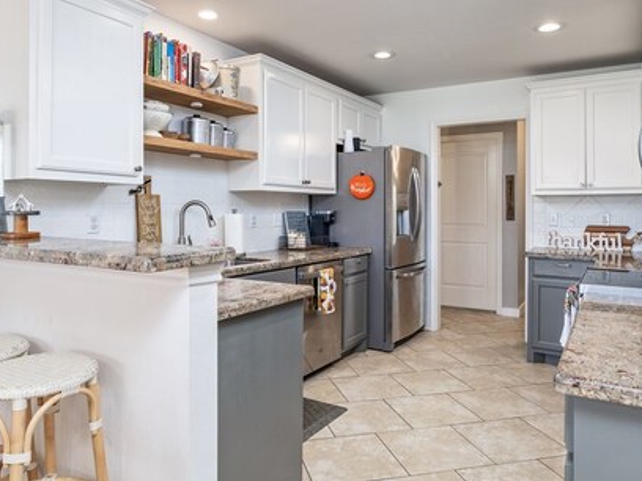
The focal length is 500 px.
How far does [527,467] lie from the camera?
2450mm

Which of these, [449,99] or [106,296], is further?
[449,99]

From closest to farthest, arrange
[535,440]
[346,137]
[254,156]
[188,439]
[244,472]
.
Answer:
[188,439], [244,472], [535,440], [254,156], [346,137]

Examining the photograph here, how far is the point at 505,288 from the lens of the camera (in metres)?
5.86

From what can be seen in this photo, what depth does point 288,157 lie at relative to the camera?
12.4ft

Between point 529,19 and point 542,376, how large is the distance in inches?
97.7

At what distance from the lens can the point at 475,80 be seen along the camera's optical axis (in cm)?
463

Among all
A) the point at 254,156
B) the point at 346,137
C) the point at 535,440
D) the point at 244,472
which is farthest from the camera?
the point at 346,137

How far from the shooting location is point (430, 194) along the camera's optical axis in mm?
4912

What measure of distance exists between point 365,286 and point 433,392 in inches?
45.6

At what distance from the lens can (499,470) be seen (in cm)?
242

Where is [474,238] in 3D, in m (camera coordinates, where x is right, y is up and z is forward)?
(1.84, 0.04, 6.07)

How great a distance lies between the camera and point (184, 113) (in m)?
3.29

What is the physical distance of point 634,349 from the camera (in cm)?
125

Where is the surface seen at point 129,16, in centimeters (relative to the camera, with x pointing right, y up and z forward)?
(-95, 112, 241)

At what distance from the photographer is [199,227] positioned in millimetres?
3415

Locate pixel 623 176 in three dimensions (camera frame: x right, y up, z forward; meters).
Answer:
(2.34, 0.50, 3.89)

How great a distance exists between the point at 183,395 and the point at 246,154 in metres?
2.23

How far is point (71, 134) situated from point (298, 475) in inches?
70.0

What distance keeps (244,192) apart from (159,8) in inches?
56.7

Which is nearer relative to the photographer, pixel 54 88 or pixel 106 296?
pixel 106 296

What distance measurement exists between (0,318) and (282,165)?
7.20ft
